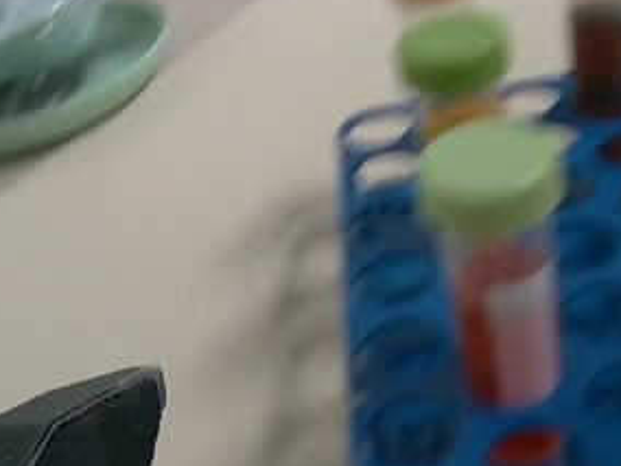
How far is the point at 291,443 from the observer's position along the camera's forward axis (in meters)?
0.288

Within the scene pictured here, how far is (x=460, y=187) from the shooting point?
191 mm

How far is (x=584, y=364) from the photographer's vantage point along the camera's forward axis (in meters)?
0.231

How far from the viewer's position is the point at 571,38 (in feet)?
1.050

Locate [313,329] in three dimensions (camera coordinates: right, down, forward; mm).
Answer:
(2, 38, 332)

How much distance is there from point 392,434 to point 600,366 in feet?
0.202

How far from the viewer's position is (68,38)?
1.788 feet

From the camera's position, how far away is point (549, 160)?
193 millimetres

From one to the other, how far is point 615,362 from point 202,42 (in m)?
0.436

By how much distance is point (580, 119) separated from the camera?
33.4 centimetres

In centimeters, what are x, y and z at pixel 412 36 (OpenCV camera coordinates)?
(3.0, -5.7, 26.0)

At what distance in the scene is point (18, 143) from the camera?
0.515 metres

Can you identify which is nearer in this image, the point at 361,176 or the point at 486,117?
the point at 486,117

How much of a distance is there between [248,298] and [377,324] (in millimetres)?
103

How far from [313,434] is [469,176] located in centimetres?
12.9

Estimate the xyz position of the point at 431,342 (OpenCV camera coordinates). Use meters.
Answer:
(0.037, 0.034, 0.259)

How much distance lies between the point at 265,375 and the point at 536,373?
0.125 metres

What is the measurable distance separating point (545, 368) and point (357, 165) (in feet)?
0.485

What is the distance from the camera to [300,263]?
368 millimetres

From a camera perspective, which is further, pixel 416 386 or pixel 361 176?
pixel 361 176
